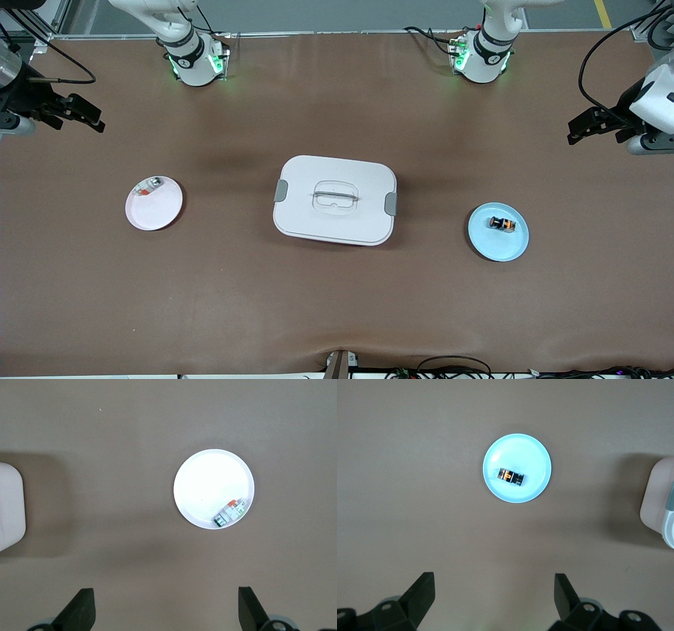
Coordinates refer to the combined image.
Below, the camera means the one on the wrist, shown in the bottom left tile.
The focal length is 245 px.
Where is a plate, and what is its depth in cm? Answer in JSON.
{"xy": [206, 481], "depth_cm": 57.1}
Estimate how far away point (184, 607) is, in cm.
61.6
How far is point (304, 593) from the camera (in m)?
0.604
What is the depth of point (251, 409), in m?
0.551
